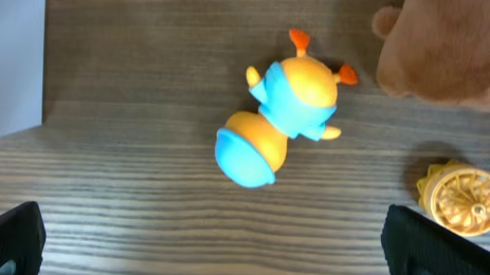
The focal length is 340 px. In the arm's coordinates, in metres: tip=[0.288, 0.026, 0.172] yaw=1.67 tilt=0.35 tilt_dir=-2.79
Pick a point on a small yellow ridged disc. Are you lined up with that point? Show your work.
Small yellow ridged disc: at (463, 194)
Going straight down, the gripper lands at: (235, 125)
Offset right in the image ~ 0.161 m
Offset up in the image ~ -0.048 m
Image right, in the arm's axes = (cos(yaw), sin(yaw)) = (cos(1.67), sin(1.67)) = (-0.099, 0.995)
Image up, in the arm's axes = (-sin(yaw), cos(yaw)) = (-0.995, -0.099)
Move = offset right * image right + offset up * image up = 0.161 * (-0.099, 0.995) + (-0.048) * (-0.995, -0.099) = (0.032, 0.165) m
Goal = tip + move = (0.288, 0.026) + (0.032, 0.165) = (0.320, 0.191) m
Length of the move = sqrt(0.032**2 + 0.165**2) = 0.168 m
Lined up (within 0.02 m)? 0.168 >= 0.02, so no
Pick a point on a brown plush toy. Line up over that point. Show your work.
Brown plush toy: at (469, 57)
Going straight down, the gripper lands at: (235, 125)
Offset right in the image ~ 0.126 m
Offset up in the image ~ 0.047 m
Image right, in the arm's axes = (cos(yaw), sin(yaw)) = (cos(1.67), sin(1.67)) = (-0.099, 0.995)
Image up, in the arm's axes = (-sin(yaw), cos(yaw)) = (-0.995, -0.099)
Move = offset right * image right + offset up * image up = 0.126 * (-0.099, 0.995) + 0.047 * (-0.995, -0.099) = (-0.059, 0.121) m
Goal = tip + move = (0.288, 0.026) + (-0.059, 0.121) = (0.229, 0.147) m
Length of the move = sqrt((-0.059)**2 + 0.121**2) = 0.135 m
Lined up to begin with (within 0.02 m)? 0.135 >= 0.02, so no
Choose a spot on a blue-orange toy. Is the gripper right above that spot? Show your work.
Blue-orange toy: at (295, 91)
Going straight down, the gripper lands at: (235, 125)
Offset right in the image ~ 0.040 m
Offset up in the image ~ 0.025 m
Image right, in the arm's axes = (cos(yaw), sin(yaw)) = (cos(1.67), sin(1.67)) = (-0.099, 0.995)
Image up, in the arm's axes = (-sin(yaw), cos(yaw)) = (-0.995, -0.099)
Move = offset right * image right + offset up * image up = 0.040 * (-0.099, 0.995) + 0.025 * (-0.995, -0.099) = (-0.029, 0.037) m
Goal = tip + move = (0.288, 0.026) + (-0.029, 0.037) = (0.259, 0.063) m
Length of the move = sqrt((-0.029)**2 + 0.037**2) = 0.047 m
Lined up (within 0.02 m)? 0.047 >= 0.02, so no
